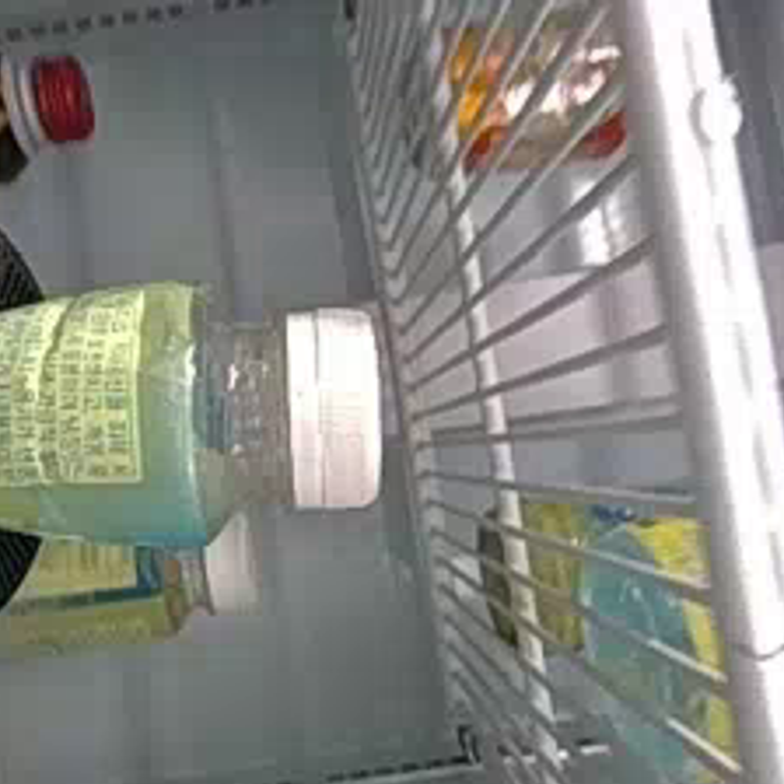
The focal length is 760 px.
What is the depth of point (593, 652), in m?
0.22
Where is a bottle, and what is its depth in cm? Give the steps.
Location: (99, 418)
Edges: (17, 309), (17, 530)
Size in the image = 530 - 309 = 221 px
Actual size: about 4.2 cm
Depth = focal length * actual size / size in the image = 760 * 4.2 / 221 = 14.4 cm
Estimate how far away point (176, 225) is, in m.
0.48
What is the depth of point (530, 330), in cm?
46.1
